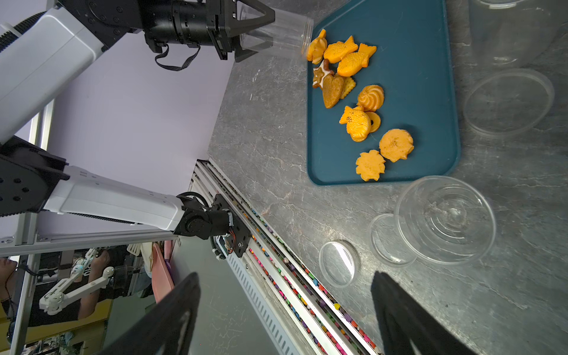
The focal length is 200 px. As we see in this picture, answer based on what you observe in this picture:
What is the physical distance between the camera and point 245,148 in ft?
1.795

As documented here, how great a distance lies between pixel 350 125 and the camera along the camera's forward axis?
0.312 m

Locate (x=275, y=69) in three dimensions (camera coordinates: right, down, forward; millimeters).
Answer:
(-25, -240, 497)

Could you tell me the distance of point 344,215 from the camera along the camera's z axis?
32.9 cm

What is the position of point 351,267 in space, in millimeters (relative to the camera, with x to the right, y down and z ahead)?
(103, 138, 310)

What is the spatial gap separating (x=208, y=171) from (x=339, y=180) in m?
0.521

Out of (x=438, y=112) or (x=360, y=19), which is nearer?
(x=438, y=112)

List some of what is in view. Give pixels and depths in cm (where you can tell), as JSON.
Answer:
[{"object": "teal tray", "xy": [414, 46], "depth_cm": 28.3}, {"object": "empty clear jar", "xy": [445, 218]}]

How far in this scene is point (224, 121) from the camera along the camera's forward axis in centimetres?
65.1

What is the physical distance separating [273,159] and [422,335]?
41.7 centimetres

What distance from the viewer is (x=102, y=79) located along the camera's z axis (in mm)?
504

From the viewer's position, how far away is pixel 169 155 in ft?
2.207

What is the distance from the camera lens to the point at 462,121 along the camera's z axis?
0.784 ft

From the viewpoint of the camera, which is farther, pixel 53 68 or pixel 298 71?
pixel 298 71

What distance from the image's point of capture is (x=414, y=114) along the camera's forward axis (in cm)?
27.3

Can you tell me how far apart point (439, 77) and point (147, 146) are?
731 millimetres

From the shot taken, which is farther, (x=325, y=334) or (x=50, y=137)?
(x=50, y=137)

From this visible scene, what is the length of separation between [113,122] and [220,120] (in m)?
0.286
